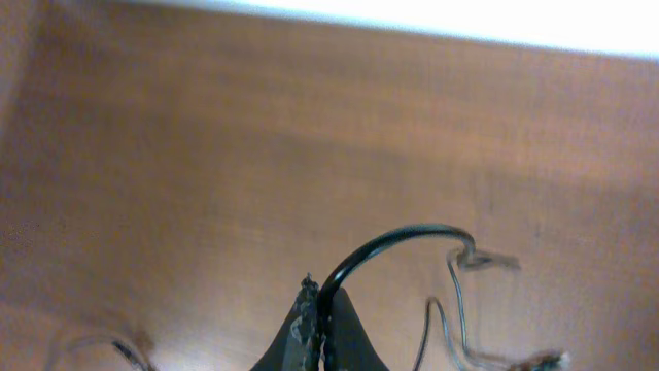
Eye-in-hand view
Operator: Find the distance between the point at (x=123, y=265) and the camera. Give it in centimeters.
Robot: 40.1 centimeters
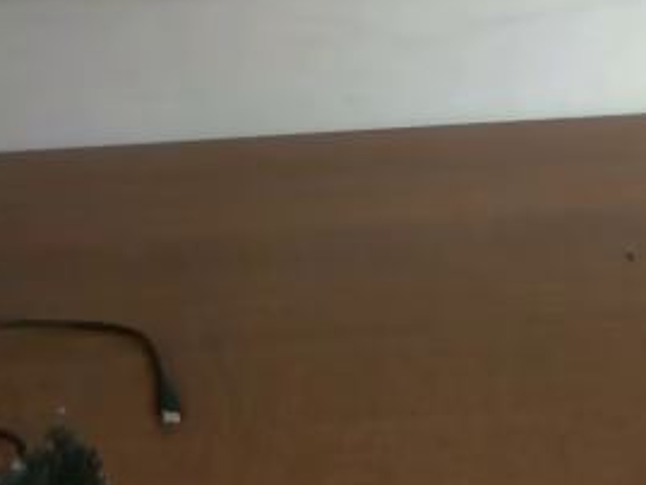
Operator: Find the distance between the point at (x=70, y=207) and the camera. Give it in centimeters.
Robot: 57.4 centimeters
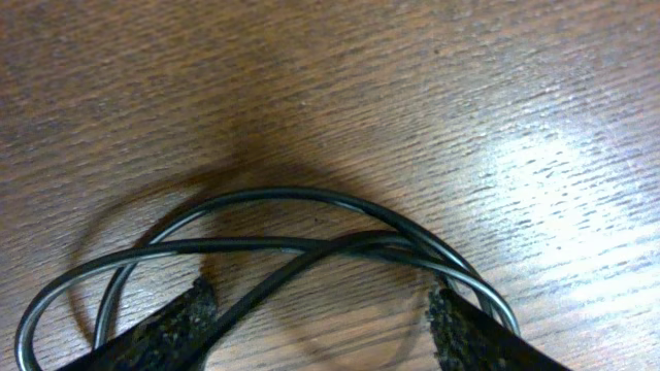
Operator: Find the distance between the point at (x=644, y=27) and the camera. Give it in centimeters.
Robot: 8.2 centimeters
